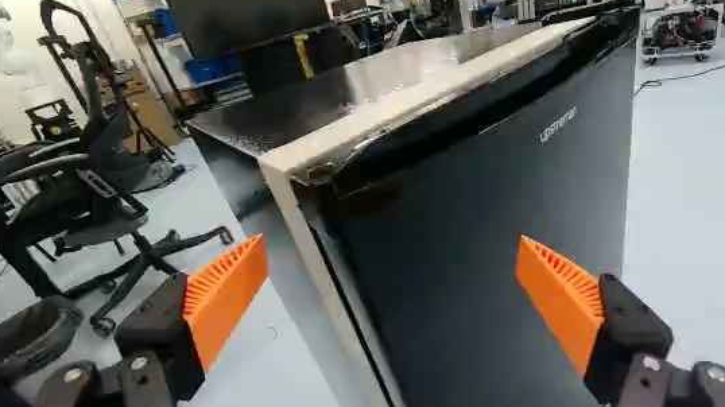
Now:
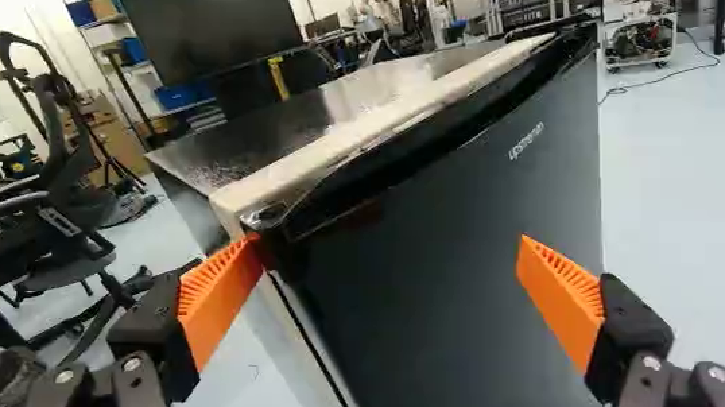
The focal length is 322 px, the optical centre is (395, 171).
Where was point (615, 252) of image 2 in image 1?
[635, 248]
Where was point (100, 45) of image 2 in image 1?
[133, 15]
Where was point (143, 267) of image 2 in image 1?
[172, 231]
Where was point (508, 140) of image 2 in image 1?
[540, 123]
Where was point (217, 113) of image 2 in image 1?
[244, 88]
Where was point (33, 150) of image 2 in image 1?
[70, 115]
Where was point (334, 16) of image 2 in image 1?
out of view
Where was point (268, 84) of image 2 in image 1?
[294, 61]
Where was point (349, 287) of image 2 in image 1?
[385, 247]
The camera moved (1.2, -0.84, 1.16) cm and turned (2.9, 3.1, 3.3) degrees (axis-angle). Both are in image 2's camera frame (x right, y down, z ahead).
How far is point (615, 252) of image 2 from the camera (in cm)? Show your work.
In image 1: (635, 248)
Lens distortion: small
With the camera's turn undone = (635, 248) rotated by (-2.9, -3.1, -3.3) degrees = (616, 249)
Disparity in y = 249 - 252 = -3 px, too small to triangulate
Depth ≈ 107.6 cm
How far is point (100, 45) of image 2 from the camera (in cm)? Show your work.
In image 1: (133, 15)
Lens distortion: too large to triangulate
Depth ≈ 299.3 cm
